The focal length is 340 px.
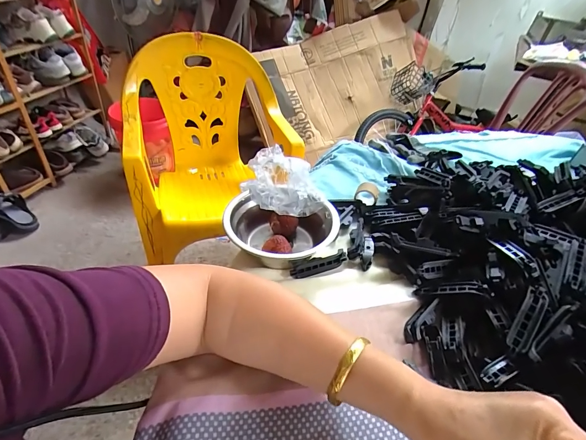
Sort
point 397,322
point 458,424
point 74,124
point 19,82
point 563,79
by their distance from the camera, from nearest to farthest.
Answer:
point 458,424
point 397,322
point 563,79
point 19,82
point 74,124

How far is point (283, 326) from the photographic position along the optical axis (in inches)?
10.30

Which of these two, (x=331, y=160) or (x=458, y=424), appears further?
(x=331, y=160)

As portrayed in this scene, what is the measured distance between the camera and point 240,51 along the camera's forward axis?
1.409 meters

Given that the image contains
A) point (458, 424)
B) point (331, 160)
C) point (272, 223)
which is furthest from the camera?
point (331, 160)

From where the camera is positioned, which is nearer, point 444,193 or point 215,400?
point 215,400

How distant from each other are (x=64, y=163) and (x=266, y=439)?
85.08 inches

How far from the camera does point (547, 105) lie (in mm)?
1394

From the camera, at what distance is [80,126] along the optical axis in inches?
82.91

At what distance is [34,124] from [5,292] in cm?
207.4

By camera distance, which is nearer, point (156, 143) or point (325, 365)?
point (325, 365)

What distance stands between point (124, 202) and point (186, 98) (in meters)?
0.846

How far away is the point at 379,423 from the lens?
11.15 inches

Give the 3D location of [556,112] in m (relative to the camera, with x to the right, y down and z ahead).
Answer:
(1.039, -0.423, 1.324)

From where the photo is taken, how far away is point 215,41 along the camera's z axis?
1310 millimetres

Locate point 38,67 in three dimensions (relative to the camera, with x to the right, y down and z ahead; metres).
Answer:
(-1.403, -0.841, 1.857)

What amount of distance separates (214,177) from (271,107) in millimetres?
368

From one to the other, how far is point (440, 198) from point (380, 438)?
29.2 cm

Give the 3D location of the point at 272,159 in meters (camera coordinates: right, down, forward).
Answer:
(-0.026, -0.078, 0.432)

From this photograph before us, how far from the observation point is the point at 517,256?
0.360 metres

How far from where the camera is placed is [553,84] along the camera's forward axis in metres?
1.366

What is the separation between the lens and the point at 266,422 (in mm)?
273

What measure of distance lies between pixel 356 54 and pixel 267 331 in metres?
2.174
